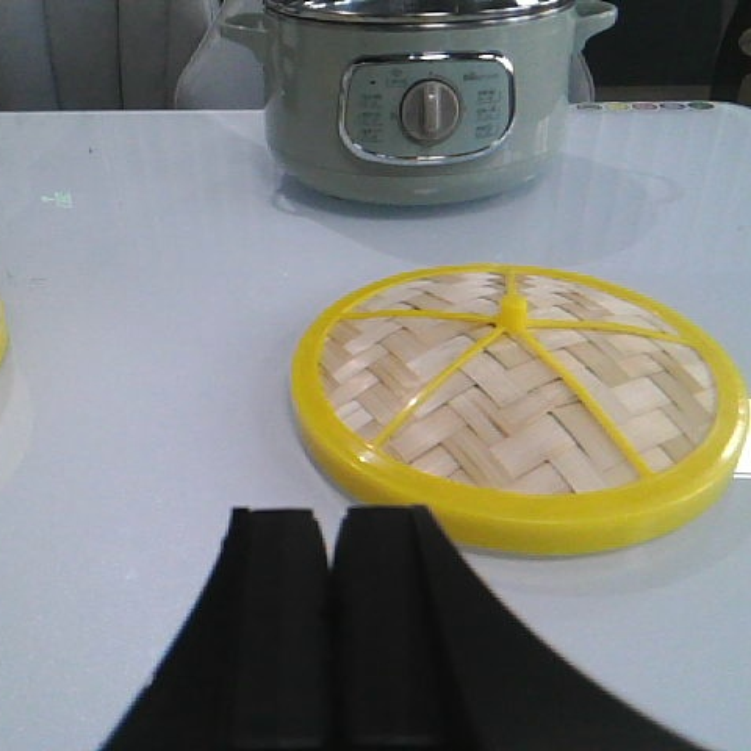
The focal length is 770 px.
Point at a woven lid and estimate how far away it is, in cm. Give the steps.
Location: (543, 406)
Edges: (293, 376), (742, 440)
Size in the image = sqrt((742 - 293)^2 + (440 - 376)^2) = 454 px
Real size: about 20.4 cm
Depth = focal length * real size / size in the image = 770 * 20.4 / 454 = 34.6 cm
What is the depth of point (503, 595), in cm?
29.4
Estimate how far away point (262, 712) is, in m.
0.07
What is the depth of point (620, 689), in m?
0.26
